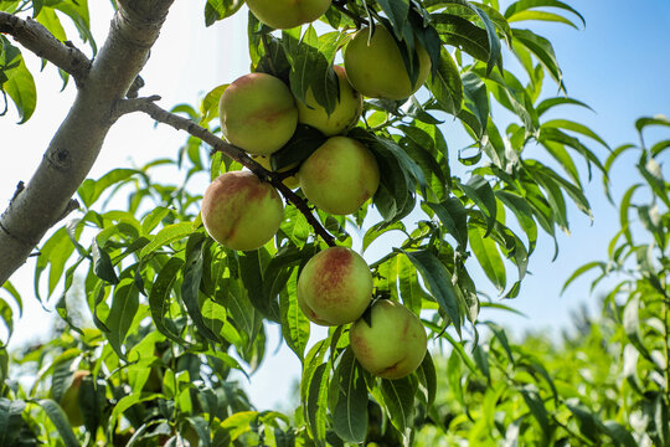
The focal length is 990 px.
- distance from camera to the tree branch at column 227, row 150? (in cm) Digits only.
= 78.5
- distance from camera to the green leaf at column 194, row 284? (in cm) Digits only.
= 78.3
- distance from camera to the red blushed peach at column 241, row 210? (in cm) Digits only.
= 76.4
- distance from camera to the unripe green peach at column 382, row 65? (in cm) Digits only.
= 73.4
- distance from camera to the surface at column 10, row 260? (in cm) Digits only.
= 80.3
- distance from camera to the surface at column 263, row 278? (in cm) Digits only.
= 84.4
